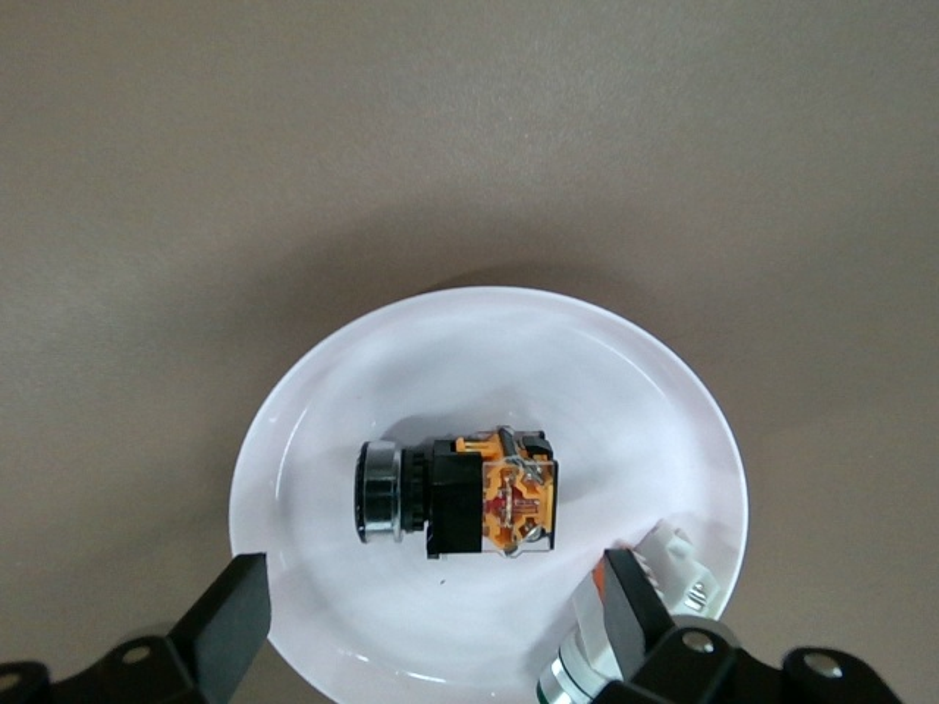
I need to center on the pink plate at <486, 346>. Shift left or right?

right

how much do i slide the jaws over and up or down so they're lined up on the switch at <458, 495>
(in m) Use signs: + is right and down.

[+0.006, -0.010]

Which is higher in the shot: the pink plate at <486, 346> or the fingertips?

the pink plate at <486, 346>

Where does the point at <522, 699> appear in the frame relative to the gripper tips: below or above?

below

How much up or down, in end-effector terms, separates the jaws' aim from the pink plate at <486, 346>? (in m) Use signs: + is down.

-0.057

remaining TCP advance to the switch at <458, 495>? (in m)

0.026

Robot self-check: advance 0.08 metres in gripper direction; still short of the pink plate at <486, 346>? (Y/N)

N

